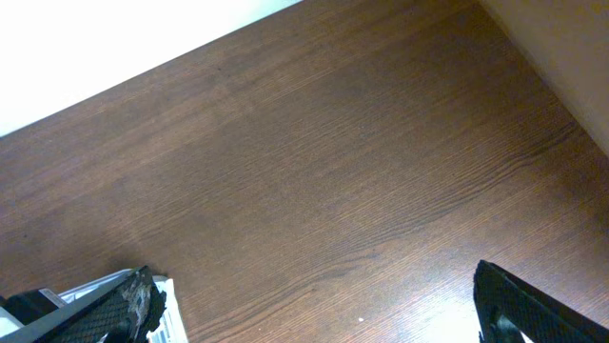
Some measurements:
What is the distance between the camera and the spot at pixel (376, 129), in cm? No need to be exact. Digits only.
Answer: 47
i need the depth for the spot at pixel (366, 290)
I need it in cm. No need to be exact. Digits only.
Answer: 41
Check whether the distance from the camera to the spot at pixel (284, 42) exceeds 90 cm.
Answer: No.
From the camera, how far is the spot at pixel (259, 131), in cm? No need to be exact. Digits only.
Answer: 47
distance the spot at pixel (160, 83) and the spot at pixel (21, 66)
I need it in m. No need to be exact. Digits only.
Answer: 0.17
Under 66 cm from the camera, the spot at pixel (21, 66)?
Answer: Yes.
